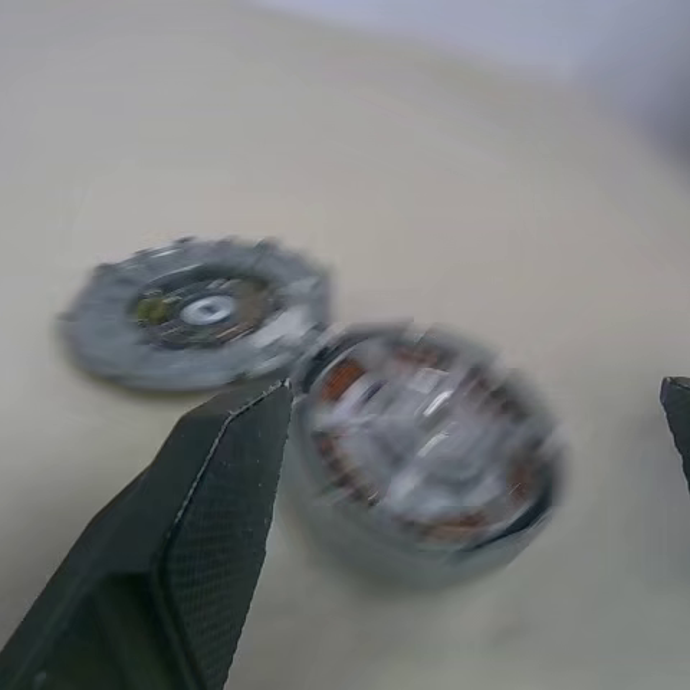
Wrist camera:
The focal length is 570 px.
Edge to edge, the round squat silver-grey motor housing @ column 191, row 315 spans 9 cm.
From the viewpoint of this photo, the round squat silver-grey motor housing @ column 191, row 315 is 21 cm away.
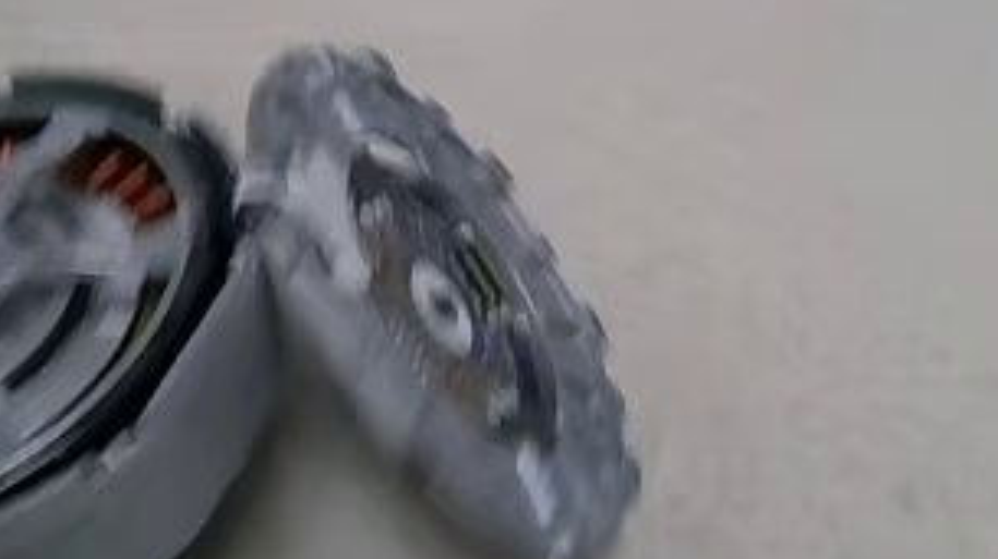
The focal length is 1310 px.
From the viewpoint of this photo, the lid is 17 cm away.
